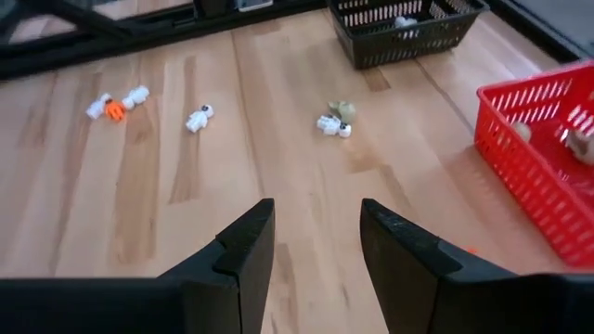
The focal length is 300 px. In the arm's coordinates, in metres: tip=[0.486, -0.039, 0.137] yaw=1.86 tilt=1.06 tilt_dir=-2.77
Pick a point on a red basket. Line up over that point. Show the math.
Red basket: pixel (546, 167)
Going straight down, the gripper lands at: (337, 313)
Error right in the image ≈ 0.147 m
Error up in the image ≈ 0.072 m
Image right, in the arm's axes = (cos(yaw), sin(yaw)) = (cos(1.86), sin(1.86)) = (-0.285, 0.958)
Image up, in the arm's axes = (-sin(yaw), cos(yaw)) = (-0.958, -0.285)
Move = error right × image right + error up × image up = 0.147 × (-0.285, 0.958) + 0.072 × (-0.958, -0.285) = (-0.111, 0.120) m
New position = tip + move = (0.486, -0.039) + (-0.111, 0.120) = (0.375, 0.081) m
Length of the move = √((-0.111)² + 0.120²) = 0.163 m
Lined up already (within 0.02 m)? 0.163 ≥ 0.02, so no
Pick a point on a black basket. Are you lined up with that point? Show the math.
Black basket: pixel (406, 28)
Going straight down, the gripper lands at: (337, 313)
Error right in the image ≈ 0.098 m
Error up in the image ≈ 0.263 m
Image right, in the arm's axes = (cos(yaw), sin(yaw)) = (cos(1.86), sin(1.86)) = (-0.285, 0.958)
Image up, in the arm's axes = (-sin(yaw), cos(yaw)) = (-0.958, -0.285)
Move = error right × image right + error up × image up = 0.098 × (-0.285, 0.958) + 0.263 × (-0.958, -0.285) = (-0.280, 0.019) m
New position = tip + move = (0.486, -0.039) + (-0.280, 0.019) = (0.206, -0.020) m
Length of the move = √((-0.280)² + 0.019²) = 0.281 m
Lined up (within 0.02 m)? 0.281 ≥ 0.02, so no
